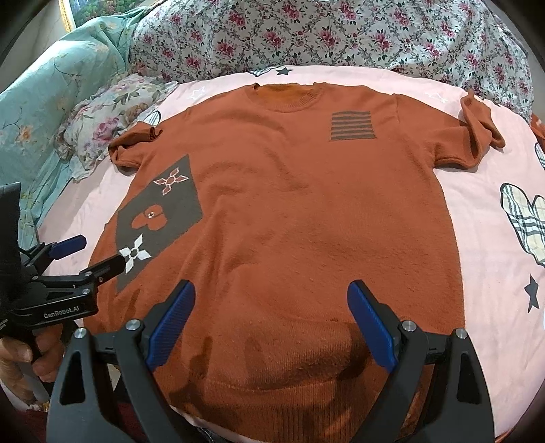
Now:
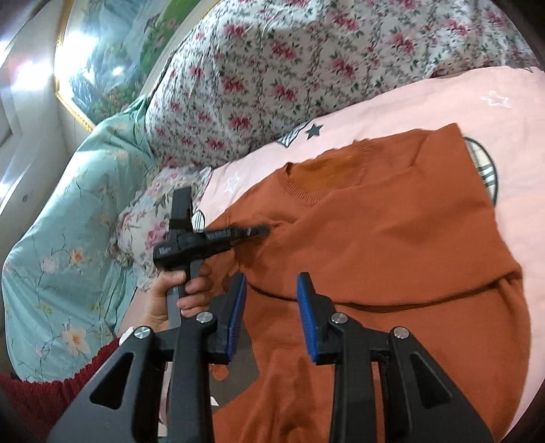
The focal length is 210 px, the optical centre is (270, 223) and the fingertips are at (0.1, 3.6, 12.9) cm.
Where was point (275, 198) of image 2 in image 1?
[239, 101]
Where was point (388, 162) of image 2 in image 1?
[336, 98]
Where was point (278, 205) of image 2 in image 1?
[241, 105]
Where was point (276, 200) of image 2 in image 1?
[240, 103]
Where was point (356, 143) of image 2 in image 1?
[316, 84]
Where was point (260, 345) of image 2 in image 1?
[205, 192]
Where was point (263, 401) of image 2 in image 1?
[205, 237]
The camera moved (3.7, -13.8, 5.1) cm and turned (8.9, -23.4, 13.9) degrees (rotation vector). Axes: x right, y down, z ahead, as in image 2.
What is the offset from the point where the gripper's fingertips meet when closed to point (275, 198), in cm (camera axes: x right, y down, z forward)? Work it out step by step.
Same point in image 1: (239, 101)
Lens distortion: too large to triangulate
Depth by eye ≈ 35.3 cm
Right of the camera = (x - centre x) × depth / focal length = (275 - 270) × 35.3 / 210 = 0.8 cm
Down from the camera = (y - centre y) × depth / focal length = (198 - 223) × 35.3 / 210 = -4.2 cm
Offset = (right, down, depth) - fingertips = (0.8, -4.2, 35.3) - (0.1, 3.6, 12.9) = (0.7, -7.8, 22.4) cm
Between the fingers? no
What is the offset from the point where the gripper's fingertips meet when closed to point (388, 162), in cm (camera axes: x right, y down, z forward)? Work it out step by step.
Same point in image 1: (336, 98)
Lens distortion: too large to triangulate
Depth by eye ≈ 24.2 cm
Right of the camera ≈ 15.8 cm
Down from the camera ≈ -8.2 cm
Offset = (right, down, depth) - fingertips = (15.8, -8.2, 24.2) - (0.1, 3.6, 12.9) = (15.7, -11.8, 11.3) cm
Between the fingers? no
